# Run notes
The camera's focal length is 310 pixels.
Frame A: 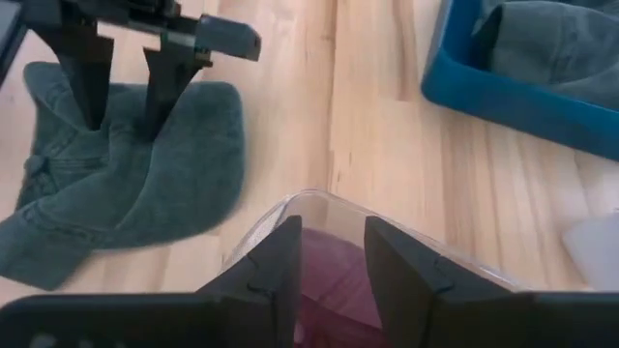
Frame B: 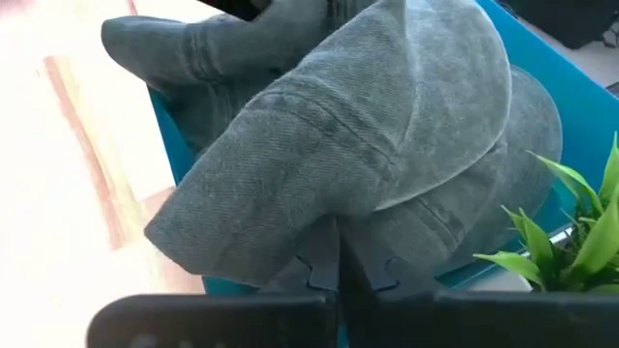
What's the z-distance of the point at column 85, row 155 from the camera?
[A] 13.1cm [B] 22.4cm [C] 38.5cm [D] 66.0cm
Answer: [B]
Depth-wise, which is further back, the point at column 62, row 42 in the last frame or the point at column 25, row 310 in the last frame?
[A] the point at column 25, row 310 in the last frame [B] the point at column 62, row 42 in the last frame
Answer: [B]
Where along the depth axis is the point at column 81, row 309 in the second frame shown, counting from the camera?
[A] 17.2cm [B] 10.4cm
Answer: [A]
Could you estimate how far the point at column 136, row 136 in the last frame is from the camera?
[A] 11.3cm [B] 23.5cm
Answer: [B]
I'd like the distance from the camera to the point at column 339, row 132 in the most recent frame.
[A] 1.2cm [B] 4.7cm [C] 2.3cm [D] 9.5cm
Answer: [D]
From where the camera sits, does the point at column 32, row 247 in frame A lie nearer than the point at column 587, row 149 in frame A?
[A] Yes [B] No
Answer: [A]
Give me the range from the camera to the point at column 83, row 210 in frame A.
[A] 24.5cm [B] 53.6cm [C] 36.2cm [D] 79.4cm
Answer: [A]
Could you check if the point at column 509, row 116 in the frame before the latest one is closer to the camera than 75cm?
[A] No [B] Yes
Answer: [B]
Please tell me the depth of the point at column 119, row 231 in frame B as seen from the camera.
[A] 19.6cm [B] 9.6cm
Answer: [A]
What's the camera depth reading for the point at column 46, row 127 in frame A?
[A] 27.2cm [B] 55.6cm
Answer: [A]
